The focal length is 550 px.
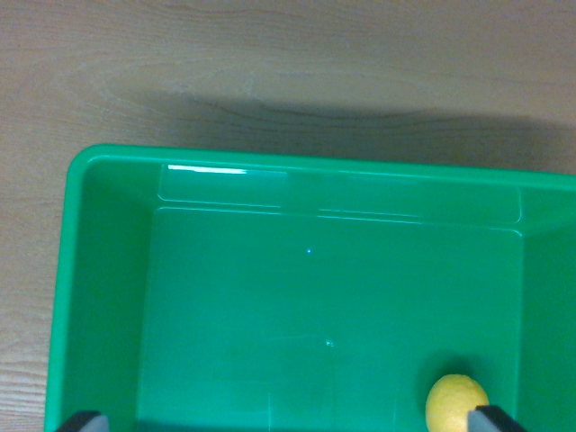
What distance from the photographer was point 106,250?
16.87 inches

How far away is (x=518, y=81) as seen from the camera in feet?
1.728

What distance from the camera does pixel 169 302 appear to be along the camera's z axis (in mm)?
503

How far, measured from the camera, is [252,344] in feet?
1.651

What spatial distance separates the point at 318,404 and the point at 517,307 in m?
0.205

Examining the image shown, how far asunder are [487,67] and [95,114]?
372 mm

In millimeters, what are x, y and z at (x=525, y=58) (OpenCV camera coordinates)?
(222, -155, 528)

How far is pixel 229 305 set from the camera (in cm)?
50.4

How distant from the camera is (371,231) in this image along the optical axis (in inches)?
20.06

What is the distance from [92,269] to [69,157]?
0.156 metres

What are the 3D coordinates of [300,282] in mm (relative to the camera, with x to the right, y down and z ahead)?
(8, 56, 507)

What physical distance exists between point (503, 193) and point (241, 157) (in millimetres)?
197

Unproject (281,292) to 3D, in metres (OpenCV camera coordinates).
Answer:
(-0.010, 0.065, 0.506)

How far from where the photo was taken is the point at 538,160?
1.723ft

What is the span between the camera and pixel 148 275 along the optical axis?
1.651 feet

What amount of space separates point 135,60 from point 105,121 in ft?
0.210

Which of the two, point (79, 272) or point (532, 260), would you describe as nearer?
point (79, 272)

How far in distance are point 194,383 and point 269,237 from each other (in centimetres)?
14.9

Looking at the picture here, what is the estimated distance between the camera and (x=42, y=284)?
0.509m

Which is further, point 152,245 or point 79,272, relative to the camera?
point 152,245

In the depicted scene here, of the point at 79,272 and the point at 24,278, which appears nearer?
the point at 79,272
